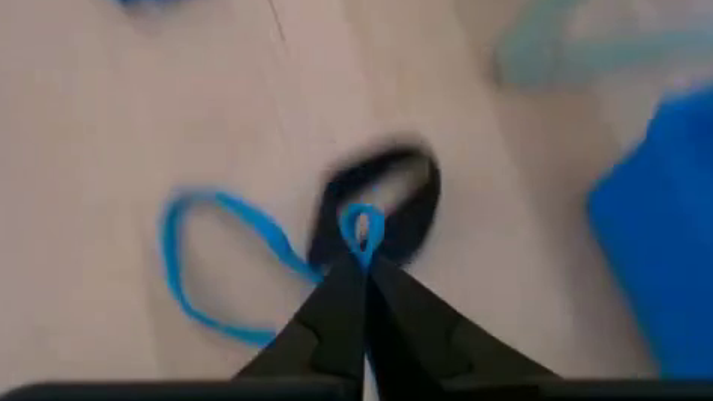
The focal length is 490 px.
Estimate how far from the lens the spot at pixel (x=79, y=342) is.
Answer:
5.9 inches
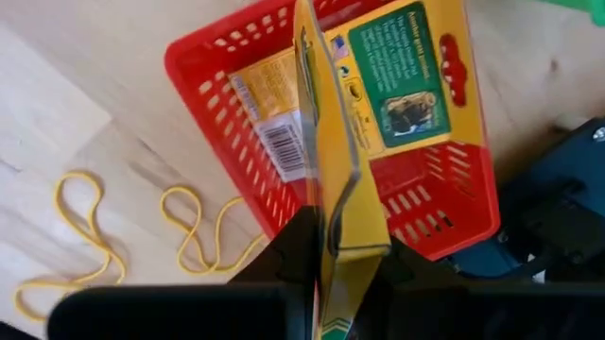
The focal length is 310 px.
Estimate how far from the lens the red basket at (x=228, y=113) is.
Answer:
5.6 inches
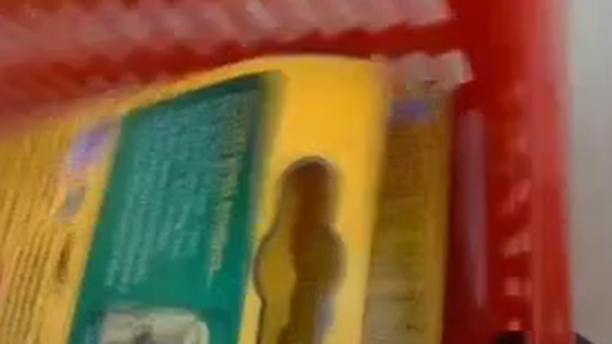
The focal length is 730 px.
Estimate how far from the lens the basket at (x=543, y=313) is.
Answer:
3.4 inches
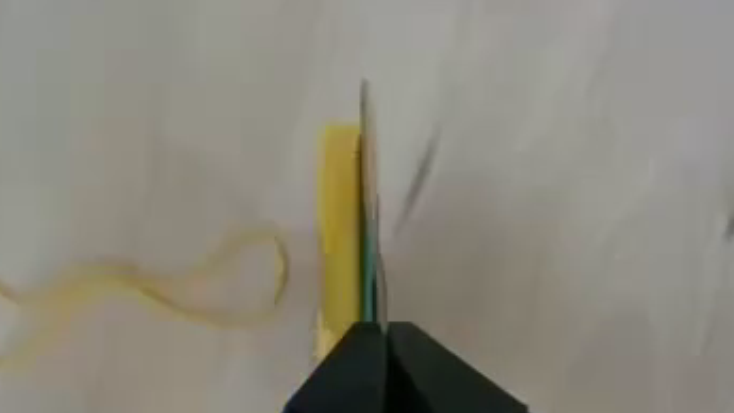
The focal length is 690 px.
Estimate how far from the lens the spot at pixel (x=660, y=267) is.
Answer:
7.9 inches
